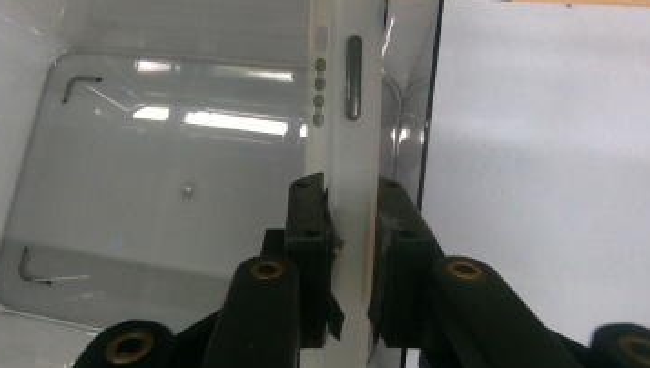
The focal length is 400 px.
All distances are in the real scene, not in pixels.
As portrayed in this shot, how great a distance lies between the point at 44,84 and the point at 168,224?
5.00 inches

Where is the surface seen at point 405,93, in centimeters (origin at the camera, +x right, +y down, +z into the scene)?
(4.4, -5.0, 22.3)

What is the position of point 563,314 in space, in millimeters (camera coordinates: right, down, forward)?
(117, 64, 200)

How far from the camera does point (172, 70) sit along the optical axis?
236 mm

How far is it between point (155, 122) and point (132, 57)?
0.156 feet

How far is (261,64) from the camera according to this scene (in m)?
0.233

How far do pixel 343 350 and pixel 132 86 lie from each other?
21.6 centimetres

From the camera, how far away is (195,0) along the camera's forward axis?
24.4cm

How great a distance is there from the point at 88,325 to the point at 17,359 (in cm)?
4.7

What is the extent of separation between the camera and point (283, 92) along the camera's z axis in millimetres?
229

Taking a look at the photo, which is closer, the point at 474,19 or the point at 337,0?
the point at 337,0

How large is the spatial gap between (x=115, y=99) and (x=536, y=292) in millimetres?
259

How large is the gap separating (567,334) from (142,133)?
0.826ft

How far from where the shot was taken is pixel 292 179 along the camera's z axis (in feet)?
0.722

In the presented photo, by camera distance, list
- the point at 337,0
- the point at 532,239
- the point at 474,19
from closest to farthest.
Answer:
the point at 337,0 < the point at 532,239 < the point at 474,19

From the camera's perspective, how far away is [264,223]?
21.6 centimetres

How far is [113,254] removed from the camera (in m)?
0.219

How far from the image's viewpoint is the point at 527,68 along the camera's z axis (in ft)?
0.731

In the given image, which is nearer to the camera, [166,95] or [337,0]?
[337,0]

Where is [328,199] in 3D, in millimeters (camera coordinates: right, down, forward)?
(1, 3, 85)

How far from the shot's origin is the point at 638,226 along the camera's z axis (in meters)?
0.205

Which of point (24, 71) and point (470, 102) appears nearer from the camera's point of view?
point (470, 102)

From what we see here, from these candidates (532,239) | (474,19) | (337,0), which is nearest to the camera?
(337,0)
